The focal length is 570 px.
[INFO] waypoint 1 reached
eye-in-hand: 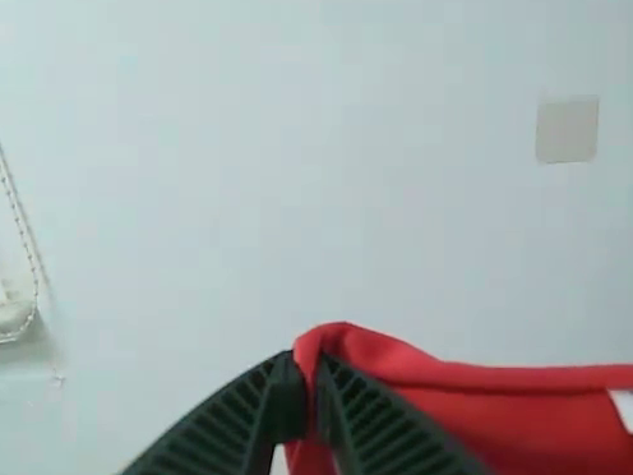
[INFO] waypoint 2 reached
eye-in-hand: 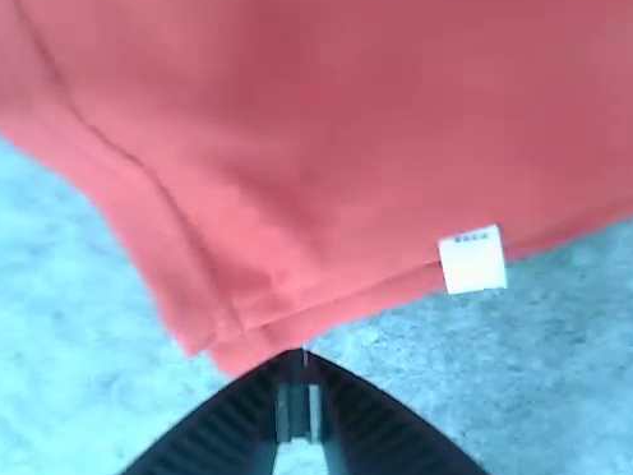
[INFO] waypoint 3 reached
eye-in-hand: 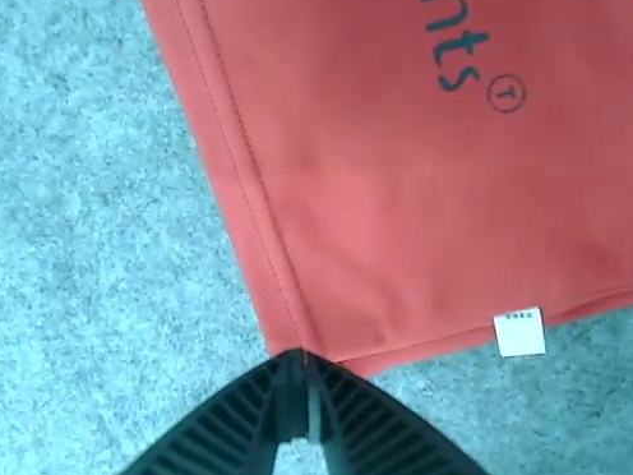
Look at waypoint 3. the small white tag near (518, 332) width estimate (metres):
0.015
